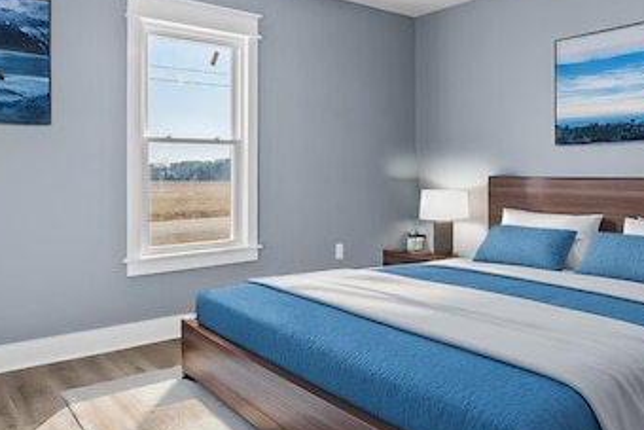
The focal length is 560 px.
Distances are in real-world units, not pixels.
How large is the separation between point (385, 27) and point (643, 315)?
3388 millimetres

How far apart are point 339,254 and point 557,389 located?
316cm

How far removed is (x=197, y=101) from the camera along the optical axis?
3966 mm

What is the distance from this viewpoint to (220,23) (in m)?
3.93

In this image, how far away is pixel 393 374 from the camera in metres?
1.91

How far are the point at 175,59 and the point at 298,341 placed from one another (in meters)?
2.40

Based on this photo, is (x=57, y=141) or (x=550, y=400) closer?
(x=550, y=400)

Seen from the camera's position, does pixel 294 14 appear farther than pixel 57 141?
Yes

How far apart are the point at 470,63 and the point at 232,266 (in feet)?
8.68

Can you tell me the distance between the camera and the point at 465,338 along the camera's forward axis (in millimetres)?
2130

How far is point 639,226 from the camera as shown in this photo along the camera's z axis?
3622mm

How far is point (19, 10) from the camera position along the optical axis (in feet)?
10.1

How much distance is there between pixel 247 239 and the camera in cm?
425

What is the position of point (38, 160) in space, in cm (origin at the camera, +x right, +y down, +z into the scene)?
(-169, -33, 320)

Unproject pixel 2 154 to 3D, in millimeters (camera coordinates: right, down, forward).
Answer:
(-1837, -349, 3075)

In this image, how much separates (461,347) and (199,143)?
253 centimetres

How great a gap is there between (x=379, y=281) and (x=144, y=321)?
165 cm

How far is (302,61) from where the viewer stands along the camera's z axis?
4.48 m

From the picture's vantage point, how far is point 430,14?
5.18m

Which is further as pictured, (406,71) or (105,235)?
(406,71)

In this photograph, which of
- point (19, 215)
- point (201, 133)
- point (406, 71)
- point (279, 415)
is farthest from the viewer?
point (406, 71)

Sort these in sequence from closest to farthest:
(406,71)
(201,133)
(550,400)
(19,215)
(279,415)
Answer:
(550,400)
(279,415)
(19,215)
(201,133)
(406,71)

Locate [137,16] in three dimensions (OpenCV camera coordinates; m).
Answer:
(-1.21, -1.29, 3.51)
